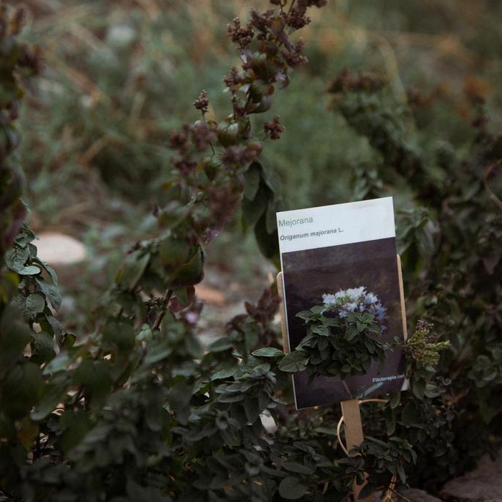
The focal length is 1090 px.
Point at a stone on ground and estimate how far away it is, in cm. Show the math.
Location: (59, 249)
Edge pixels: (33, 243), (87, 255)
Size in pixels = sqrt((87 - 33)^2 + (255 - 243)^2) = 55 px
Physical size ≈ 6.2 cm
Distance from the camera = focal length * physical size / size in pixels = 1090 * 6.2 / 55 = 122.9 cm
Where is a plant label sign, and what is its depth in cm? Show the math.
Location: (342, 285)
Edge pixels: (337, 206), (353, 399)
Size in pixels = sqrt((353 - 337)^2 + (399 - 206)^2) = 194 px
Physical size ≈ 13.8 cm
Distance from the camera = focal length * physical size / size in pixels = 1090 * 13.8 / 194 = 77.5 cm
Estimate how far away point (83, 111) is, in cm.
149.4
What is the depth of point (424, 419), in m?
0.763
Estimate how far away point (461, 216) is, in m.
0.942
